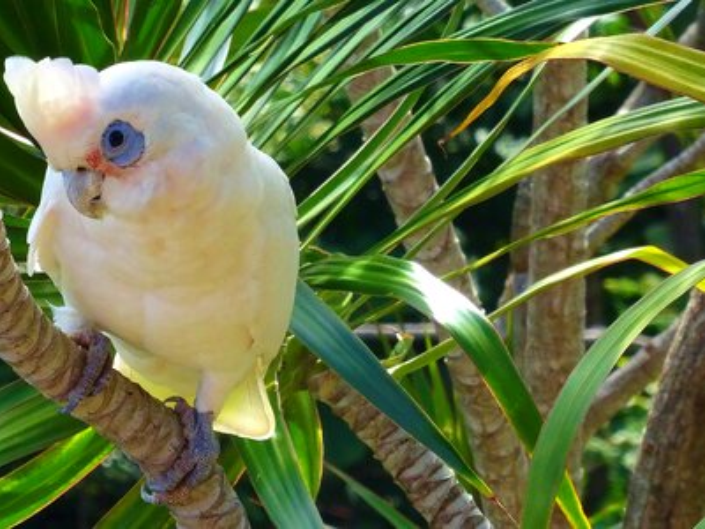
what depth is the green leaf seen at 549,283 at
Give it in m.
1.42 m
